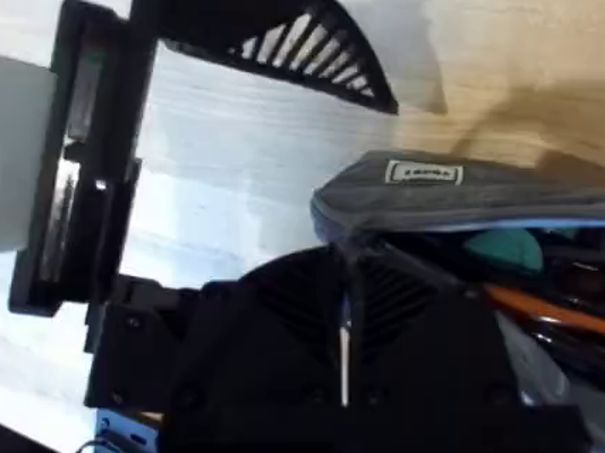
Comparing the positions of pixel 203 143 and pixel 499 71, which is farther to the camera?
pixel 203 143

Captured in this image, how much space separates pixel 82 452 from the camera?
44.7 cm

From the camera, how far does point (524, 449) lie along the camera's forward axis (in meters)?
0.10

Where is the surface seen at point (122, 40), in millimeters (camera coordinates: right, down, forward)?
(-58, -60, 171)

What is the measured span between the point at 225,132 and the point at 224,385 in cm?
26.6

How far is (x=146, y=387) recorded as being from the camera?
0.666 feet

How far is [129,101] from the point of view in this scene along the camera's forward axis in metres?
0.18

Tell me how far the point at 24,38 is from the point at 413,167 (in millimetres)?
365

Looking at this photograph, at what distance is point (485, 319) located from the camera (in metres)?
0.13

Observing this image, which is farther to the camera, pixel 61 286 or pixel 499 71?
pixel 499 71

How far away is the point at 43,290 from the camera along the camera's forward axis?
0.584 ft

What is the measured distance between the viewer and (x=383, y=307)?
141mm

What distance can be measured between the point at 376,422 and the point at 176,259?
0.31 meters

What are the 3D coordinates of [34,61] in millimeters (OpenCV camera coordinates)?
(-217, -135, 436)

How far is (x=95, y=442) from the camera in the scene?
0.43 metres

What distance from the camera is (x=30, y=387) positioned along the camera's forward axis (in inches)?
19.14

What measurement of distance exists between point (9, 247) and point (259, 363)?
96mm

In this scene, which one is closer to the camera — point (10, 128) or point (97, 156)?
point (10, 128)

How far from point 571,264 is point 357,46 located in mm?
139

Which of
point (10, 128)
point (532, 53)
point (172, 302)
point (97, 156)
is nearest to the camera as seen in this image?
point (10, 128)

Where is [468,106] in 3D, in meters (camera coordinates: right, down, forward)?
(0.095, -0.069, 0.290)

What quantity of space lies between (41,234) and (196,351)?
0.260ft

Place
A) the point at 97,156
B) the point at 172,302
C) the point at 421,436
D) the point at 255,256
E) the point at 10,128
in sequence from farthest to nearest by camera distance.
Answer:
1. the point at 255,256
2. the point at 172,302
3. the point at 97,156
4. the point at 10,128
5. the point at 421,436
